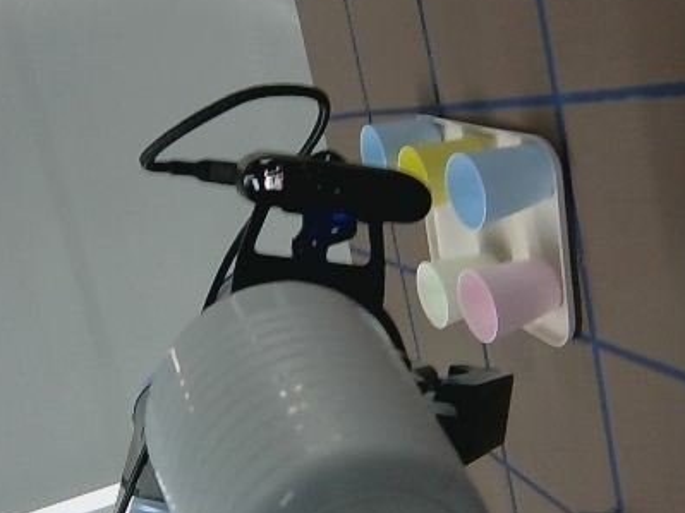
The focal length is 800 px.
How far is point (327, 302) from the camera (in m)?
0.266
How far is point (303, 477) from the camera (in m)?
0.187
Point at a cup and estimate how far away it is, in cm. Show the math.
Location: (493, 184)
Edge pixels: (450, 194), (555, 177)
Apparent span = sqrt((555 - 450)^2 + (194 - 177)^2) = 106 px
Physical span: about 10.2 cm
Depth = focal length * physical span / apparent span = 800 * 10.2 / 106 = 77.0 cm
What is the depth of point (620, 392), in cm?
76.5
